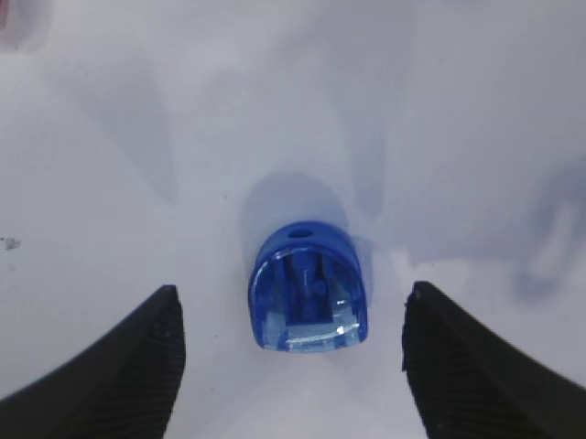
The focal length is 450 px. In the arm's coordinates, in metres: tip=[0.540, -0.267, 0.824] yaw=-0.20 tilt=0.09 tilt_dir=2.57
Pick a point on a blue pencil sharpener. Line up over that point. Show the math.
Blue pencil sharpener: pixel (307, 291)
Spot straight below the gripper: (293, 270)
Error right in the picture ≈ 0.005 m
Error up in the picture ≈ -0.007 m
Picture right, in the arm's axes = (cos(yaw), sin(yaw)) = (cos(-0.20), sin(-0.20)) = (0.980, -0.199)
Picture up, in the arm's axes = (-sin(yaw), cos(yaw)) = (0.199, 0.980)
Move = error right * picture right + error up * picture up = 0.005 * (0.980, -0.199) + (-0.007) * (0.199, 0.980) = (0.004, -0.008) m
Goal = tip + move = (0.540, -0.267) + (0.004, -0.008) = (0.544, -0.275) m
Distance to move = sqrt(0.004^2 + (-0.008)^2) = 0.009 m
Lined up to begin with (within 0.02 m)? 0.009 < 0.02, so yes
